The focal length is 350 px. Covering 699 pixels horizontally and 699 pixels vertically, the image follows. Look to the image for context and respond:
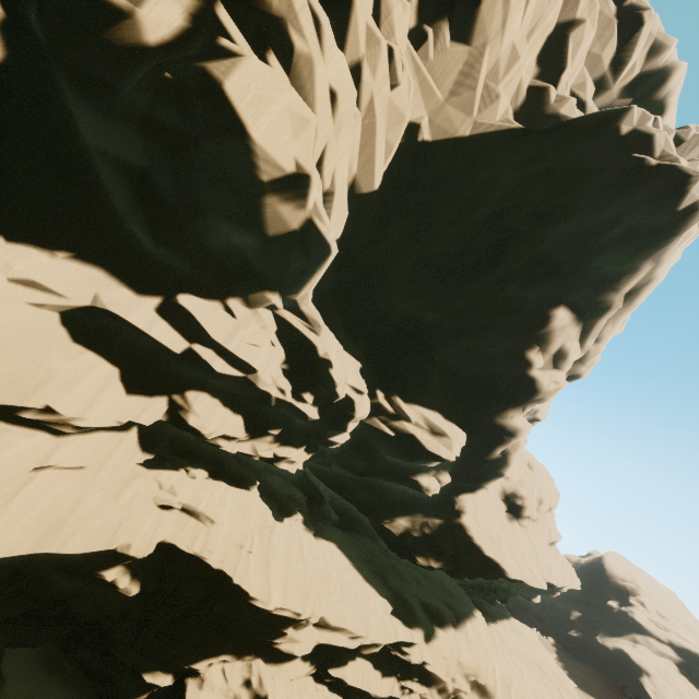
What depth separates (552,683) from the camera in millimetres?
26078

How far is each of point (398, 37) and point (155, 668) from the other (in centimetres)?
2450

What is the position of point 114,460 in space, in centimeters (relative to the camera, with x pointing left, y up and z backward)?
(693, -326, -1029)

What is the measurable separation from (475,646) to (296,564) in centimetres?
1624

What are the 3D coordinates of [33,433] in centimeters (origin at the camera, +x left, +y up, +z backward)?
(758, -200, -838)

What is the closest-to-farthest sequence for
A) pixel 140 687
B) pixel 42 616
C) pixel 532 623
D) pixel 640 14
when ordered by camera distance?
pixel 42 616 → pixel 140 687 → pixel 640 14 → pixel 532 623

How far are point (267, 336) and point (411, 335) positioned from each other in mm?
11094

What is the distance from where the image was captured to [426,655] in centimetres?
2008

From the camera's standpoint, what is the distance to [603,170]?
58.3 ft

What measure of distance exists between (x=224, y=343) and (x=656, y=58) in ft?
97.3

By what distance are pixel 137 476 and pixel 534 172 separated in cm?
2217

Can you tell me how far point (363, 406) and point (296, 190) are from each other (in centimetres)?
1058

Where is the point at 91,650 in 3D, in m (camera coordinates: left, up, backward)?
(9.90, -11.53, -13.39)

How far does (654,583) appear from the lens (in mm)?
69188

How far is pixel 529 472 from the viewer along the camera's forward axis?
3209 centimetres

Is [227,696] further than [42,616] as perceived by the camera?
Yes

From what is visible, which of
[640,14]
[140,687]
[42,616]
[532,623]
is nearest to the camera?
[42,616]

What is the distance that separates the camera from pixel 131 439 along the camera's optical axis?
1093 centimetres

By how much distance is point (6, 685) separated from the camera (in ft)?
44.3

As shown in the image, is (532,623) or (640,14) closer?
(640,14)

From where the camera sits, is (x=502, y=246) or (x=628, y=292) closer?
(x=502, y=246)

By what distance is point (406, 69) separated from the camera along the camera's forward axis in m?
12.1

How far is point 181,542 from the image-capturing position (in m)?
11.9
